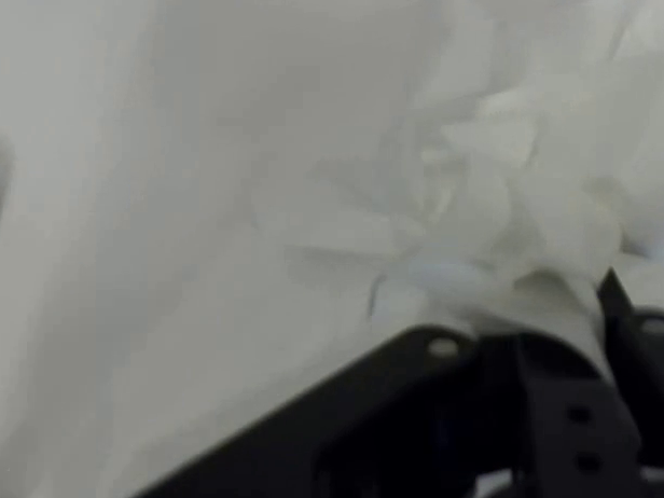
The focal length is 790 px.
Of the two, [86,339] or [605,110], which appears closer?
[605,110]

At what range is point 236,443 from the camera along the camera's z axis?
4.02 inches

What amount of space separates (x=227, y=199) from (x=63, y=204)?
0.044 meters

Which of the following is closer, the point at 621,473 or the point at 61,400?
the point at 621,473

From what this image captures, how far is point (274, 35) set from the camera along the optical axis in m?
0.204

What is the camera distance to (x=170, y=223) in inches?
8.71

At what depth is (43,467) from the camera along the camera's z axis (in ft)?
0.806

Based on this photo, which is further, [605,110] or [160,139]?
[160,139]

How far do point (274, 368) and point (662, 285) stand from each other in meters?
0.123

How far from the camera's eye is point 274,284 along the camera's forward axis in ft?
0.741

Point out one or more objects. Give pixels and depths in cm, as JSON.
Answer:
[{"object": "paper towel", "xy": [579, 161], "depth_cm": 14.1}]

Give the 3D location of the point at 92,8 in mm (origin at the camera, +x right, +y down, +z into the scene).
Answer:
(-60, -61, 204)

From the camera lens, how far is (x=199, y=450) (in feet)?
0.784

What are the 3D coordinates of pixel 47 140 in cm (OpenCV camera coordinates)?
(-7.4, -2.9, 21.5)

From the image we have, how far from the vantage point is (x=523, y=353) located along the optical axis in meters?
0.119

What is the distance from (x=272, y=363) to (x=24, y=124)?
93mm

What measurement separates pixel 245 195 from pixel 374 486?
0.124m

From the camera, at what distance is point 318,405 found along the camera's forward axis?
0.108 meters
